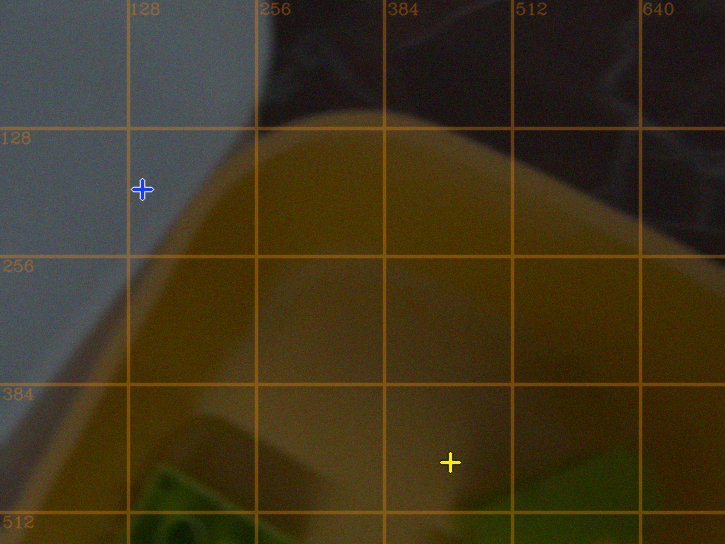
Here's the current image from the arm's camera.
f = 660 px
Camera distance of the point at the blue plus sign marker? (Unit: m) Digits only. 0.234
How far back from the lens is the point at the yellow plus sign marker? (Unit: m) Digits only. 0.209
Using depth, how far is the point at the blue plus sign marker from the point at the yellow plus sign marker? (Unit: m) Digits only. 0.137
